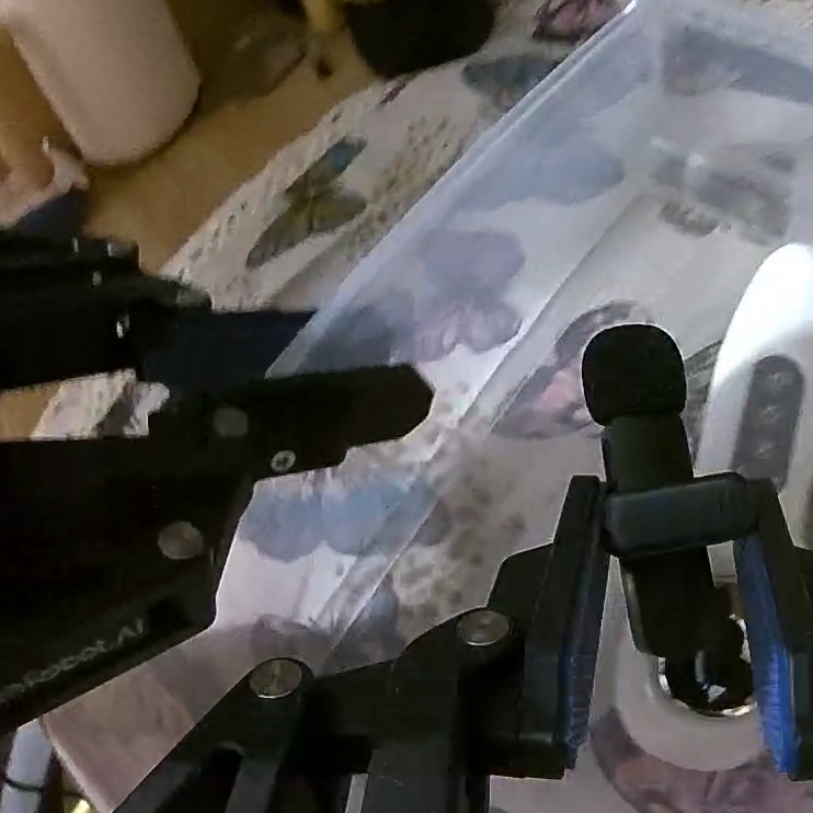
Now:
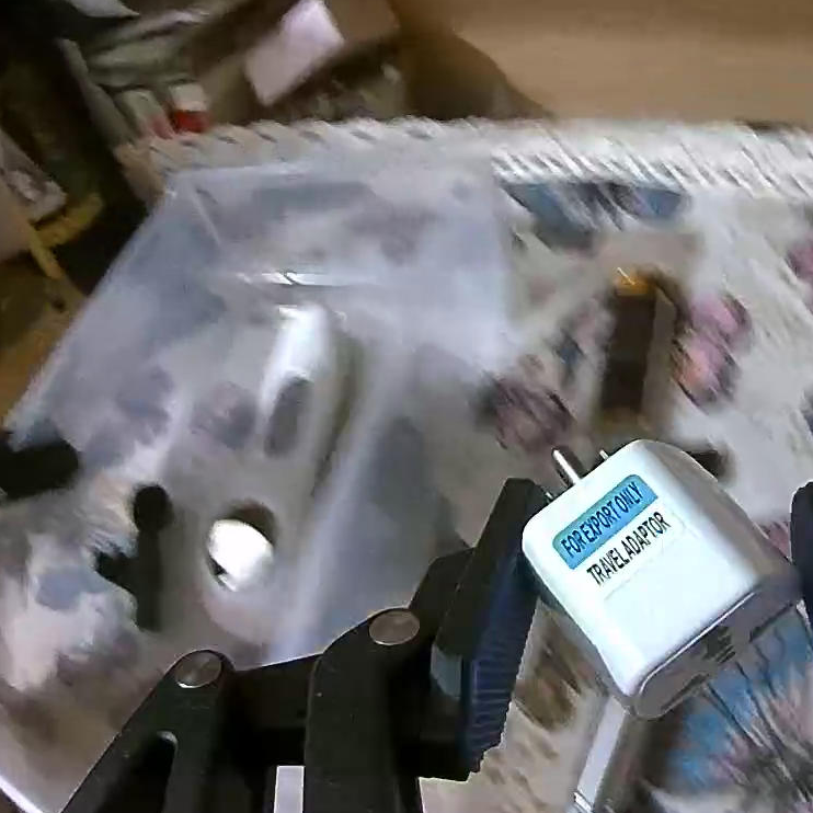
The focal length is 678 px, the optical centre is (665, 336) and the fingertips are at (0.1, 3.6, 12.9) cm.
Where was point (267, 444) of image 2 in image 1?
[736, 447]
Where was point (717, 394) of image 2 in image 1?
out of view
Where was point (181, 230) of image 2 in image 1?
[626, 65]
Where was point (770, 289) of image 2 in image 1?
out of view
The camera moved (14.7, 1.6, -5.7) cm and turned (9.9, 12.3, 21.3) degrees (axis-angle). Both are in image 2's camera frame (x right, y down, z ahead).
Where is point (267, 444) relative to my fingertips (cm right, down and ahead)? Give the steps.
Match in image 1: (736, 447)
Lens distortion: too large to triangulate
Depth by eye ≈ 21.6 cm
Right of the camera ≈ -14.6 cm
Down from the camera ≈ 4.0 cm
From the fingertips = (right, down, depth) − fingertips = (-14.6, 4.0, 21.6) − (0.1, 3.6, 12.9) = (-14.7, 0.4, 8.7) cm
If I closed now, would that point be between the fingertips? no
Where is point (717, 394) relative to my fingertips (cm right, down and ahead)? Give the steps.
Match in image 1: out of view, so can't triangulate
Depth by eye ≈ 25.4 cm
Right of the camera = (x − centre x) × depth / focal length = (717 − 665) × 25.4 / 678 = 1.9 cm
Down from the camera = (y − centre y) × depth / focal length = (394 − 336) × 25.4 / 678 = 2.2 cm
From the fingertips = (right, down, depth) − fingertips = (1.9, 2.2, 25.4) − (0.1, 3.6, 12.9) = (1.8, -1.4, 12.5) cm
If I closed now, would that point be between the fingertips? no
